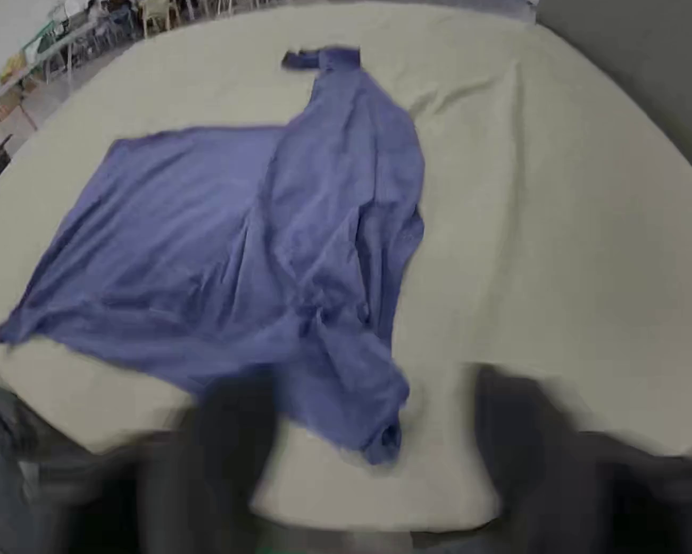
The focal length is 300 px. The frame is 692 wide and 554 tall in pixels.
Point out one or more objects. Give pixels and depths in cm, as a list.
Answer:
- shirt [223,229]: 29.3 cm

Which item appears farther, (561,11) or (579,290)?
(561,11)

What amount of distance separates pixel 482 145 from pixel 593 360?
29.4 cm

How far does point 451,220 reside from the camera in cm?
28.7

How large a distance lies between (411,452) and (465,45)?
81.4 cm

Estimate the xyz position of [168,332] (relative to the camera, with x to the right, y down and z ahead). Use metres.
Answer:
(-0.165, 0.055, 0.251)

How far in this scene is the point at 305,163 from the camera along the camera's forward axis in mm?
325

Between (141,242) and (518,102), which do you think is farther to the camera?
(518,102)

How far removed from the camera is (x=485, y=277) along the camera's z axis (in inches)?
9.98

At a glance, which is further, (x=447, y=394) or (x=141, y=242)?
(x=141, y=242)

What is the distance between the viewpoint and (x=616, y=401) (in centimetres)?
17.8

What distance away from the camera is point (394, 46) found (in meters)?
0.544

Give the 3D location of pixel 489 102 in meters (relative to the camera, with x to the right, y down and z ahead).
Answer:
(0.233, -0.283, 0.402)

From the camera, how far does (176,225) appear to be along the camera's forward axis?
30.2 cm

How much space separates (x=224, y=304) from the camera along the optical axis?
25.5cm

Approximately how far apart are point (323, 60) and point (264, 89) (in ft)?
0.415

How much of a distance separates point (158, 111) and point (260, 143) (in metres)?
0.332

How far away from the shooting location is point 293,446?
0.205 meters
